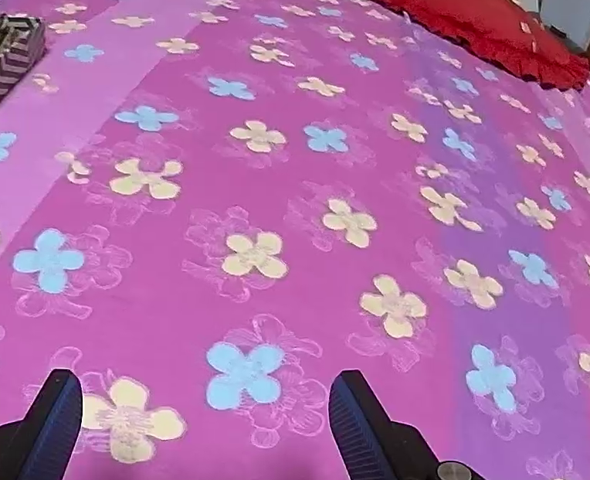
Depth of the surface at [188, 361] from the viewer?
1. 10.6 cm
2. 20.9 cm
2.
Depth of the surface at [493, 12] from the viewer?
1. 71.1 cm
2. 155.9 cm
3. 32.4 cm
1.
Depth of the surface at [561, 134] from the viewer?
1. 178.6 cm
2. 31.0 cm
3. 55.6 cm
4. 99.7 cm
3.
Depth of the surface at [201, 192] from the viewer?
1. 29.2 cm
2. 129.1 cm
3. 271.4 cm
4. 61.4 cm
1.
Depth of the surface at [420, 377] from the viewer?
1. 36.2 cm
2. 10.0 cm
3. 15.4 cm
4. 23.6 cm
4.
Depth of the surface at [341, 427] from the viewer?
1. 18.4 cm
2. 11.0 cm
2.
